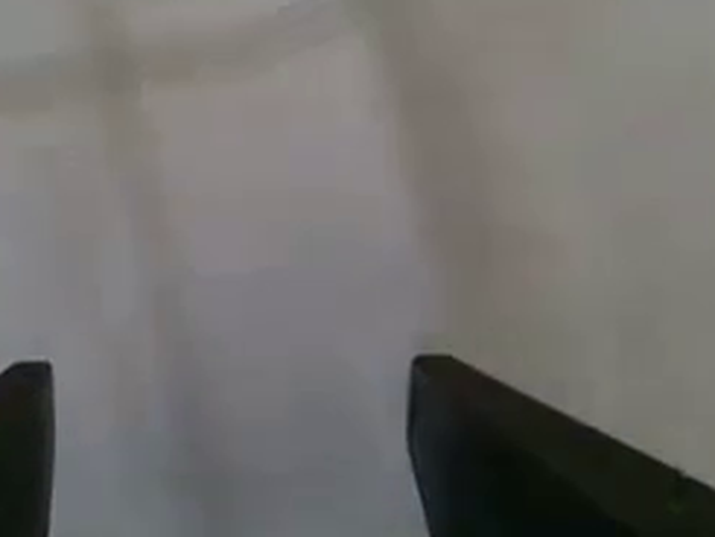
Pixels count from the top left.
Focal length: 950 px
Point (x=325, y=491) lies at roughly 13cm from the camera.
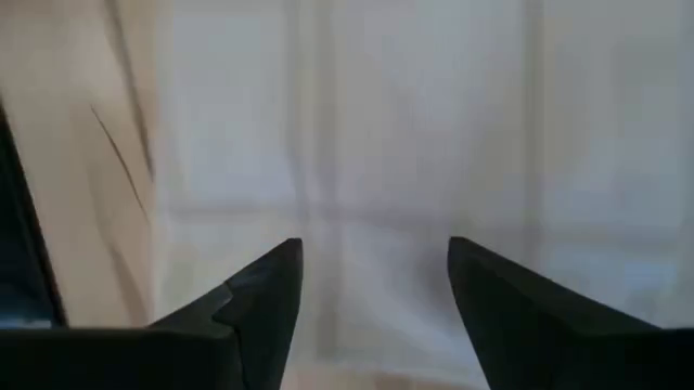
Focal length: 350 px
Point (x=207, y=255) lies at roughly 18cm from the camera.
